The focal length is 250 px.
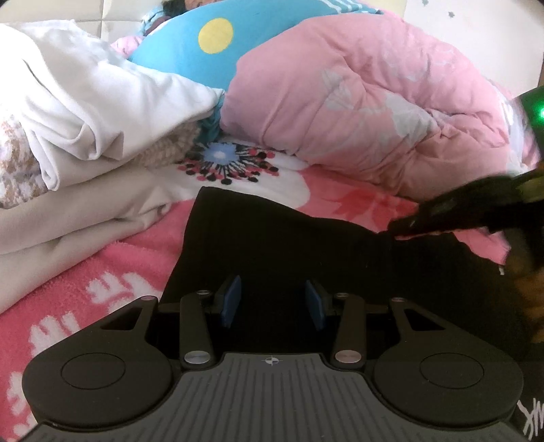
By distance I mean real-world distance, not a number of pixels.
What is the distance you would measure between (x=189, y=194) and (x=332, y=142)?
153 millimetres

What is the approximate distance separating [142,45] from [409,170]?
44.2 cm

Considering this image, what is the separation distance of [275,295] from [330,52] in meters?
0.25

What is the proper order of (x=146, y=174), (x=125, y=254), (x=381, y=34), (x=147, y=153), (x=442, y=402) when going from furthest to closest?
(x=381, y=34), (x=147, y=153), (x=146, y=174), (x=125, y=254), (x=442, y=402)

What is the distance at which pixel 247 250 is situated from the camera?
6.79 inches

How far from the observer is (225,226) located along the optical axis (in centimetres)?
18.4

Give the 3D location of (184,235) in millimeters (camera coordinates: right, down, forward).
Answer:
(-62, 8, 169)

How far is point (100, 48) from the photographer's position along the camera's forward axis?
0.21 metres

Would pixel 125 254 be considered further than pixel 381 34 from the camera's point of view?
No

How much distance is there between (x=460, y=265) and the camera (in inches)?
8.51

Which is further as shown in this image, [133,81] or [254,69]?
[254,69]

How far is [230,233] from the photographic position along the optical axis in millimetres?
180

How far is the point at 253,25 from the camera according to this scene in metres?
0.26

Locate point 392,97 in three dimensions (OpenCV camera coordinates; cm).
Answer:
(14.4, -15.2, 25.7)

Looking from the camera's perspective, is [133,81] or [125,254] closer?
[125,254]

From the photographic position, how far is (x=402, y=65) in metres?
0.24

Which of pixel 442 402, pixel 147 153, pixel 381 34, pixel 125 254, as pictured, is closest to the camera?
pixel 442 402

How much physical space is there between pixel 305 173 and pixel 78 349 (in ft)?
0.93

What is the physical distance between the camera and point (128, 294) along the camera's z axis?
122mm

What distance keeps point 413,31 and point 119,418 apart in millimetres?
437

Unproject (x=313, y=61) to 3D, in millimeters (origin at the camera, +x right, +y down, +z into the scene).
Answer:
(40, -164, 218)

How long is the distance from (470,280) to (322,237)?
0.17 metres

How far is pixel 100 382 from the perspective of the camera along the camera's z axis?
0.04 metres
